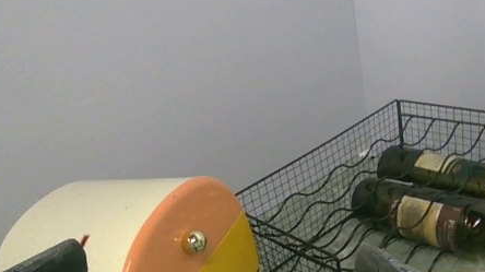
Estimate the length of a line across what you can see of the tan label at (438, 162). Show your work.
Actual size ≈ 5.1 cm
Opposite edges: (416, 159), (452, 164)
Size in the image = √((452 − 416)² + (164 − 159)²) = 36 px
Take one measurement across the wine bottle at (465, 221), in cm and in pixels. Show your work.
Actual size ≈ 7.1 cm
Opposite edges: (459, 252), (471, 197)
Size in the image = √((471 − 459)² + (252 − 197)²) = 56 px
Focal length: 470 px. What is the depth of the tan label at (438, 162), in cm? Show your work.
Depth = focal length × actual size / size in the image = 470 × 5.1 / 36 = 66.6 cm
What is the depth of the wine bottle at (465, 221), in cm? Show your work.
Depth = focal length × actual size / size in the image = 470 × 7.1 / 56 = 59.6 cm
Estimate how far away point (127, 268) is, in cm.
37.0
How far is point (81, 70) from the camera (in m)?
0.610
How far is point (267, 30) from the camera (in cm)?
76.4
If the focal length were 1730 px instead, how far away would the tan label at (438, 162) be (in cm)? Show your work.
Depth = focal length × actual size / size in the image = 1730 × 5.1 / 36 = 245.1 cm
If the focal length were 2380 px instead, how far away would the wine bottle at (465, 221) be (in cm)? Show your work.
Depth = focal length × actual size / size in the image = 2380 × 7.1 / 56 = 301.8 cm
